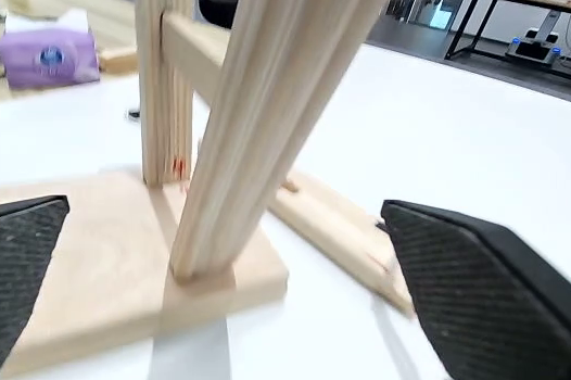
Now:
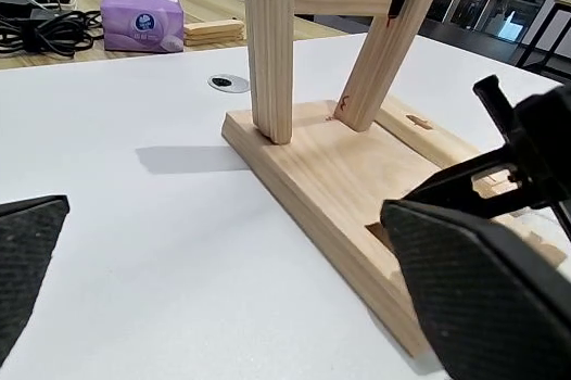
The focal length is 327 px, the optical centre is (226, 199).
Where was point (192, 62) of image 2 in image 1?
[110, 92]
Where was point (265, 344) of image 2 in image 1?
out of view
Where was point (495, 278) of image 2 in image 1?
on the gripper
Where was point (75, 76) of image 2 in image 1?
out of view
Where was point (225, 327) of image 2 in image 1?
out of view
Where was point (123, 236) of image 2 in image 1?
out of view
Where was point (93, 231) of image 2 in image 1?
out of view
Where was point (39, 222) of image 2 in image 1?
on the gripper
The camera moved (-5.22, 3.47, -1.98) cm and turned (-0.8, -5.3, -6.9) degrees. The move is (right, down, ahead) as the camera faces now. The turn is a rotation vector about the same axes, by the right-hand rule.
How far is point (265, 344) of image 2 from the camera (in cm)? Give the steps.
Same point in image 1: out of view, so can't triangulate
Depth ≈ 17.7 cm
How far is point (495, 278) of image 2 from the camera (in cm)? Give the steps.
Same point in image 1: it moves with the camera, so can't triangulate
Depth ≈ 5.8 cm
